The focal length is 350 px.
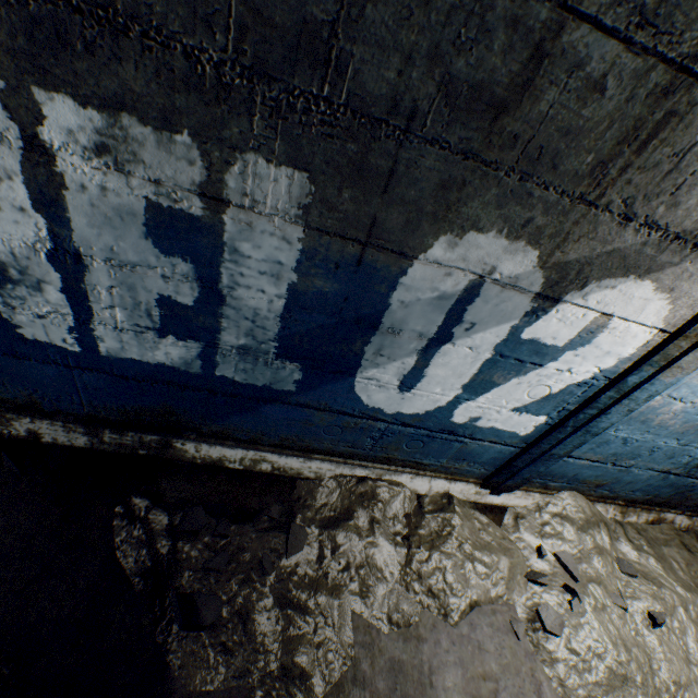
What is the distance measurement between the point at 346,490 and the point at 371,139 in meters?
1.91

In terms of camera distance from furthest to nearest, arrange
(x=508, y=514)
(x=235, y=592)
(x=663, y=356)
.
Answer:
(x=508, y=514) > (x=235, y=592) > (x=663, y=356)

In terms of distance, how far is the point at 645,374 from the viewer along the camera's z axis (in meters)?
1.60

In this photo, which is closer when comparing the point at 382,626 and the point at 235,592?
the point at 235,592

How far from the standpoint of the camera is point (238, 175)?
3.37 ft

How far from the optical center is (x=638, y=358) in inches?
62.0

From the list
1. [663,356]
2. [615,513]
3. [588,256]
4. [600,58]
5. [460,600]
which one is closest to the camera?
[600,58]

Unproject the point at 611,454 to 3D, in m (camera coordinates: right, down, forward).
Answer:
(1.64, 0.66, 2.18)

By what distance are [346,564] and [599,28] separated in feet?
7.54

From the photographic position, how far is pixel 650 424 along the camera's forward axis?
1.95 m

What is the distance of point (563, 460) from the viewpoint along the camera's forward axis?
2234 millimetres

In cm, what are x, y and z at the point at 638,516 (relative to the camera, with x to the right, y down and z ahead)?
(228, 132, 274)

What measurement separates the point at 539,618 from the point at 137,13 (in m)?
3.04

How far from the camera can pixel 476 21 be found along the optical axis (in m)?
0.79

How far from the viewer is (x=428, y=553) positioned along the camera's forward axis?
6.73 ft

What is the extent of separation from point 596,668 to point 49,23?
11.1 ft

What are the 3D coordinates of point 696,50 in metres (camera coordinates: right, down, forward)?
(0.81, -0.70, 0.82)

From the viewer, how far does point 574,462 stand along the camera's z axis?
2254 millimetres

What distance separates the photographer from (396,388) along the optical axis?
5.65 ft

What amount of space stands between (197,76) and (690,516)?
4.25 m

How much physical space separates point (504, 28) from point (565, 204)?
0.52 meters

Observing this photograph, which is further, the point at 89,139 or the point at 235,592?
the point at 235,592

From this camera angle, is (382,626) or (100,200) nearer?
(100,200)
